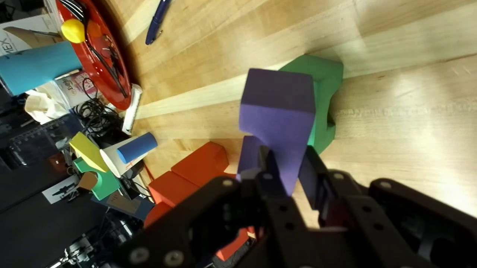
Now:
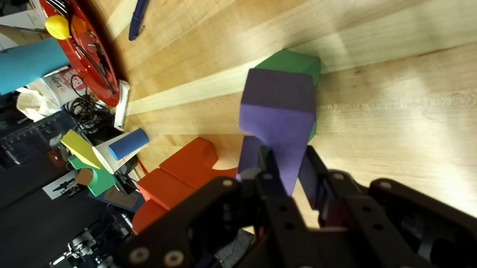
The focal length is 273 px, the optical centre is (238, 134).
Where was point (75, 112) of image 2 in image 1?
[84, 115]
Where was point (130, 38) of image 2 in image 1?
[147, 43]
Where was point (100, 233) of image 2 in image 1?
[97, 240]
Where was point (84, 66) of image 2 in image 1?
[96, 69]
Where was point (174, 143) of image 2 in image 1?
[184, 148]
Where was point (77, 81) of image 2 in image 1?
[87, 84]
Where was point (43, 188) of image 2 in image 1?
[42, 192]
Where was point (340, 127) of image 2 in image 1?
[360, 131]
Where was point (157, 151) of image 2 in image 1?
[164, 156]
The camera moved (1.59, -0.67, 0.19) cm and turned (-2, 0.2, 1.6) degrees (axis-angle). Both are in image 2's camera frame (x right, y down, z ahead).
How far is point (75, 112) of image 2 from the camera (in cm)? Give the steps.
In image 1: (84, 115)
Lens distortion: small
With the camera's turn undone = (84, 115) rotated by (2, -0.2, -1.6) degrees = (82, 110)
Parallax in x = 82 − 75 = 7 px, too small to triangulate
Estimated depth ≈ 74.3 cm
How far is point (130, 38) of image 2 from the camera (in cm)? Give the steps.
In image 1: (147, 43)
Lens distortion: small
With the camera's turn undone = (147, 43) rotated by (2, -0.2, -1.6) degrees = (142, 35)
Parallax in x = 142 − 130 = 12 px
Pixels from centre = 142 − 238 = -96 px
Depth = (focal length × move right − pixels from centre × move ahead) / parallax = (273 × 1.59 − (-96) × 0.19) / 12 = (434.07 − (-18.24)) / 12 = 452.31 / 12 = 37.7 cm
